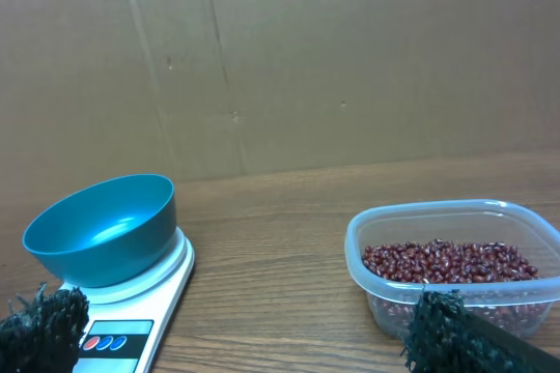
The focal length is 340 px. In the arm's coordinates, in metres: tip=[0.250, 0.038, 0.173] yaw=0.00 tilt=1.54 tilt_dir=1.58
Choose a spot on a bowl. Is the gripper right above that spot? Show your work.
Bowl: pixel (466, 221)
Going straight down, the gripper lands: below the picture
Error right in the picture ≈ 0.180 m
Error up in the picture ≈ 0.199 m
Picture right, in the arm's axes = (cos(yaw), sin(yaw)) = (cos(0.00), sin(0.00)) = (1.000, 0.000)
Picture up, in the arm's axes = (-sin(yaw), cos(yaw)) = (0.000, 1.000)
Move = error right · picture right + error up · picture up = 0.180 · (1.000, 0.000) + 0.199 · (0.000, 1.000) = (0.180, 0.199) m
Goal = tip + move = (0.250, 0.038) + (0.180, 0.199) = (0.430, 0.237) m
Distance to move = √(0.180² + 0.199²) = 0.268 m
Lined up (within 0.02 m)? 0.268 ≥ 0.02, so no
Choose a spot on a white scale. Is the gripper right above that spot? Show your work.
White scale: pixel (134, 305)
Going straight down, the gripper lands: below the picture
Error right in the picture ≈ -0.154 m
Error up in the picture ≈ 0.184 m
Picture right, in the arm's axes = (cos(yaw), sin(yaw)) = (cos(0.00), sin(0.00)) = (1.000, 0.000)
Picture up, in the arm's axes = (-sin(yaw), cos(yaw)) = (0.000, 1.000)
Move = error right · picture right + error up · picture up = -0.154 · (1.000, 0.000) + 0.184 · (0.000, 1.000) = (-0.154, 0.184) m
Goal = tip + move = (0.250, 0.038) + (-0.154, 0.184) = (0.096, 0.222) m
Distance to move = √((-0.154)² + 0.184²) = 0.240 m
Lined up (within 0.02 m)? 0.240 ≥ 0.02, so no
